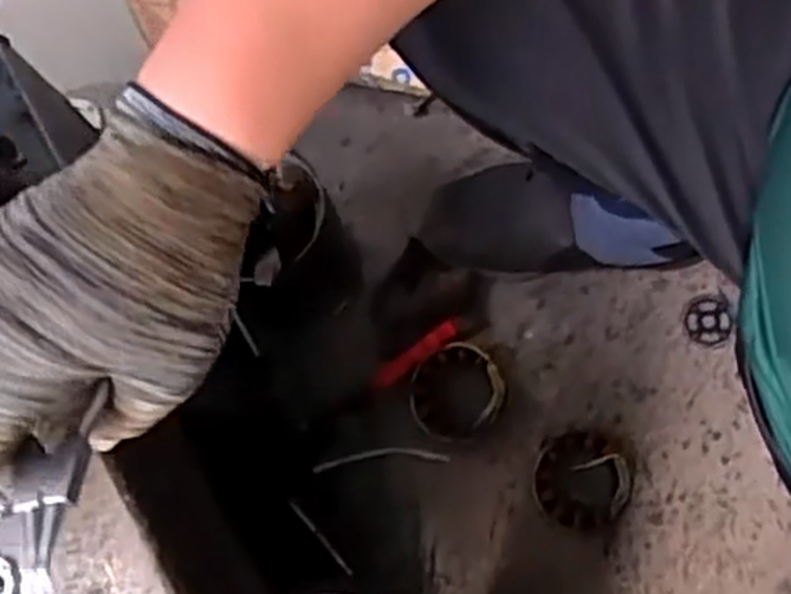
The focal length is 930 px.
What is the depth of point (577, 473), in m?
0.810
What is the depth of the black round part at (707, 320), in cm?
87.6
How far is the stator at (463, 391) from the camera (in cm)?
83.7
